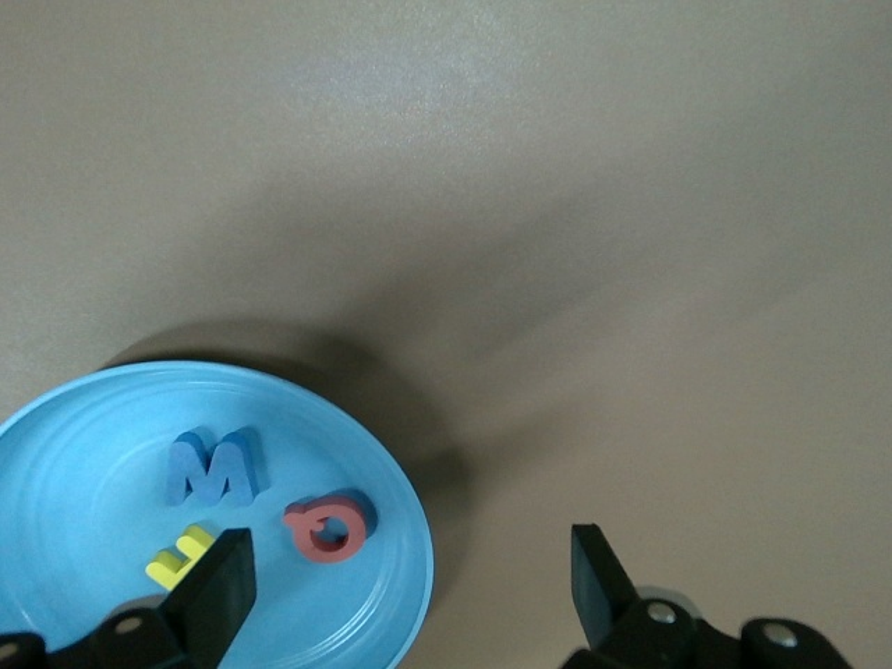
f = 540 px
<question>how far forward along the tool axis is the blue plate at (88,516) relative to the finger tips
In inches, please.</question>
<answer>3.0 inches</answer>
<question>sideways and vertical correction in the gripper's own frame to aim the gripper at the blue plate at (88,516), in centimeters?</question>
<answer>15.1 centimeters left, 3.0 centimeters down</answer>
